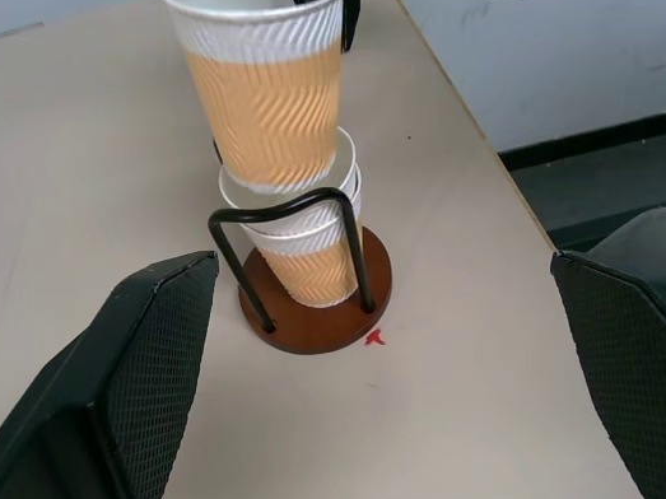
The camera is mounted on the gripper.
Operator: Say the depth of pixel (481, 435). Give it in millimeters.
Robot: Roughly 271 mm
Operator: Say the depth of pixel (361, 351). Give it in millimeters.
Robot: Roughly 307 mm
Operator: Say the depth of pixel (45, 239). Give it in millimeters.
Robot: Roughly 400 mm
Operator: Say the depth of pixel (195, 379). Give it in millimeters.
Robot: Roughly 90 mm
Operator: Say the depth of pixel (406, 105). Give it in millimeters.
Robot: Roughly 427 mm
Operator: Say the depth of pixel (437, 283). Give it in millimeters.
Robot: Roughly 327 mm
